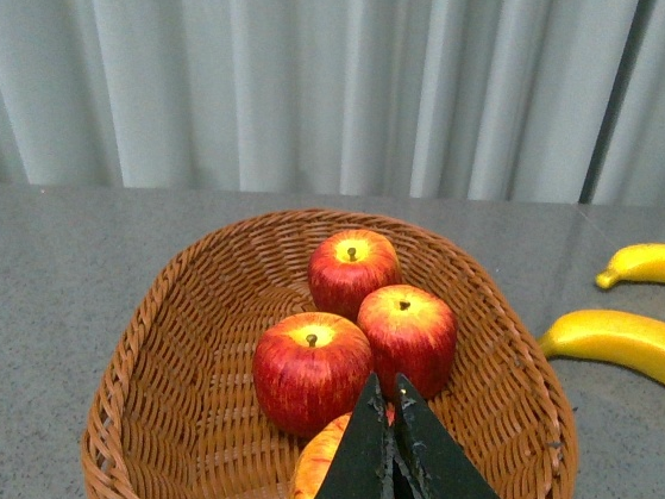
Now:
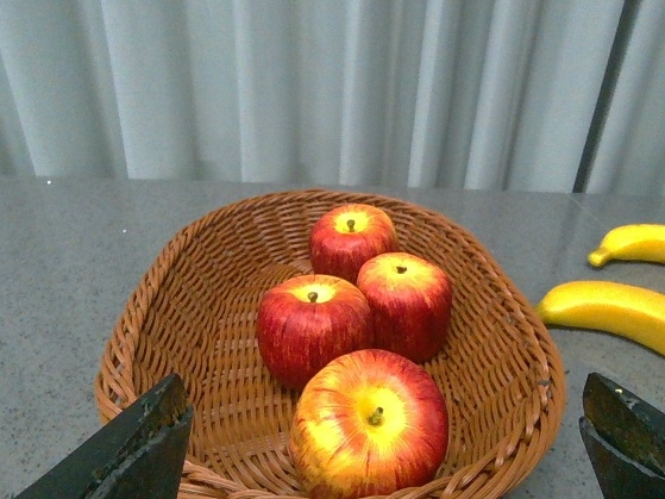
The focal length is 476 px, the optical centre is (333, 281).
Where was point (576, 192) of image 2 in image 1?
[582, 202]
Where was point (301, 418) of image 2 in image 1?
[299, 490]
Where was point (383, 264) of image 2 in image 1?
[385, 300]
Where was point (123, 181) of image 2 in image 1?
[117, 190]
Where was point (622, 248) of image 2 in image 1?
[631, 269]
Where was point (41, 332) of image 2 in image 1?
[30, 363]
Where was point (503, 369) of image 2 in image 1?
[511, 418]
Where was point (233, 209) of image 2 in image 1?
[230, 231]
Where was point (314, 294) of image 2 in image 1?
[313, 337]
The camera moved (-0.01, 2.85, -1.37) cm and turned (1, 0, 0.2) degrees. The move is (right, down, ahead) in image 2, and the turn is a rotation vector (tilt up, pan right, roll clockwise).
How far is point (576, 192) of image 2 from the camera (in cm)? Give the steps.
Same point in image 1: (582, 202)
Lens distortion: small
With the camera's turn undone = (582, 202) rotated by (-1, 0, -0.2) degrees = (581, 210)
Parallax in y = 210 - 192 = 18 px
Pixels from centre = 210 - 281 = -71 px
Depth = (focal length × move down - pixels from centre × move ahead) / parallax = (476 × 2.85 - (-71) × (-1.37)) / 18 = (1356.6 - 97.27) / 18 = 1259.33 / 18 = 70.0 cm
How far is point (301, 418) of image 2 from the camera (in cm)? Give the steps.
Same point in image 1: (299, 490)
Lens distortion: small
With the camera's turn undone = (299, 490) rotated by (-1, 0, -0.2) degrees = (299, 500)
Parallax in y = 500 - 418 = 82 px
Pixels from centre = 500 - 281 = 219 px
Depth = (focal length × move down - pixels from centre × move ahead) / parallax = (476 × 2.85 - 219 × (-1.37)) / 82 = (1356.6 - (-300.03)) / 82 = 1656.63 / 82 = 20.2 cm
